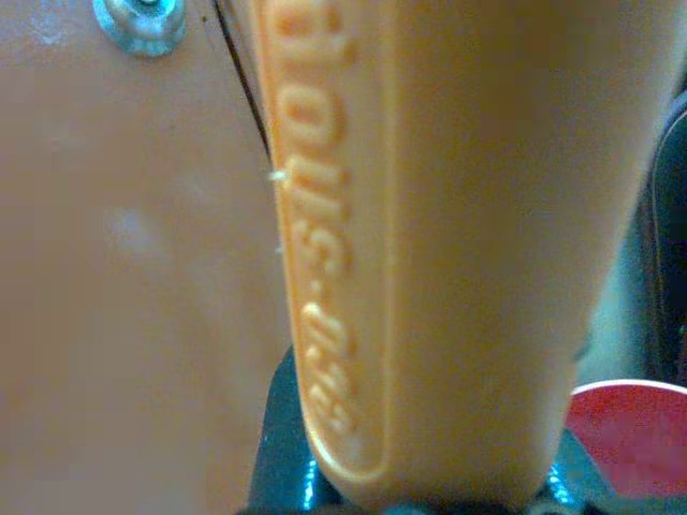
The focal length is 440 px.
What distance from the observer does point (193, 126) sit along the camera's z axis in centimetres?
38.1

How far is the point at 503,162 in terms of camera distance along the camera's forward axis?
43 mm

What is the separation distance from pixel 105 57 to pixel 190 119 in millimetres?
75

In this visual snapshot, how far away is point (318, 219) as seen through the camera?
0.178 feet

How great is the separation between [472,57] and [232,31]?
390 millimetres

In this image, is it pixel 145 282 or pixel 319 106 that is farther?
pixel 145 282

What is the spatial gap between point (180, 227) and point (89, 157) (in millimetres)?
93

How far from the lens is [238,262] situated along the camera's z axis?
0.439 m

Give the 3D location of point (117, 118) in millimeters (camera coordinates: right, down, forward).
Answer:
(-188, -113, 353)

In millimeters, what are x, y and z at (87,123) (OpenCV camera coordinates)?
(-207, -106, 345)

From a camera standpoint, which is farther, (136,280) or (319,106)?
(136,280)

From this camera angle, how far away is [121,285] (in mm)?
396

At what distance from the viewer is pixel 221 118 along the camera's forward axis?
1.276ft

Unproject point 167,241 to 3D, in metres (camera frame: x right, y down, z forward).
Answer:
(-0.166, -0.014, 0.402)

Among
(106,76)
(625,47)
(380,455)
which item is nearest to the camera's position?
(625,47)

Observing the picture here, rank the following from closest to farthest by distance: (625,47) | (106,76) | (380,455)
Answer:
(625,47), (380,455), (106,76)

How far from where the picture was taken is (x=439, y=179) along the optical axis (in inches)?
1.75

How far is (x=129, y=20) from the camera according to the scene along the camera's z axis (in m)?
0.335

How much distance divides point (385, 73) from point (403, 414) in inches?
1.64

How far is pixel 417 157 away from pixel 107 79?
380mm

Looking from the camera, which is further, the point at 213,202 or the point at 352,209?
the point at 213,202

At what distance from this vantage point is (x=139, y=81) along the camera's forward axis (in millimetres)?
352

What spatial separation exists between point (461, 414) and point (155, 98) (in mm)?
383
